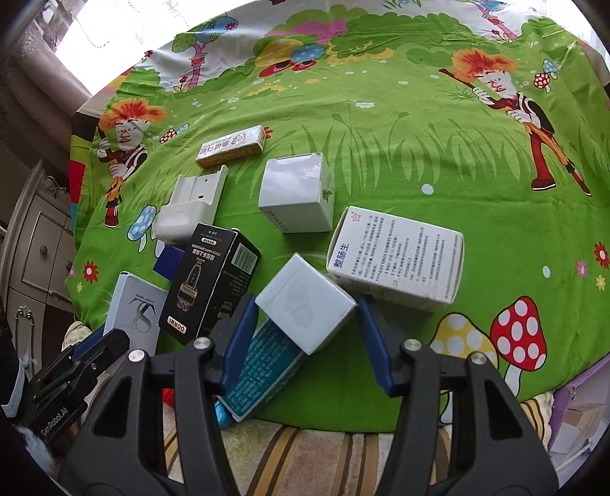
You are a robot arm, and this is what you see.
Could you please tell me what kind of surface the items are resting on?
A green cartoon-patterned cloth
distance from camera to the white medicine box at (396, 256)?
About 0.110 m
Depth estimate for the black DORMI box at (209, 282), please.
About 0.134 m
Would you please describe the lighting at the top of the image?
Very bright, overexposed light
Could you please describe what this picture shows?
A black and blue gripper is positioned around a white box, with several other small boxes and a white plastic item spread over a colourful cartoon-print cloth.
quick q: the white plastic holder at (186, 206) under 0.46 m from the cam? Answer yes or no.
Yes
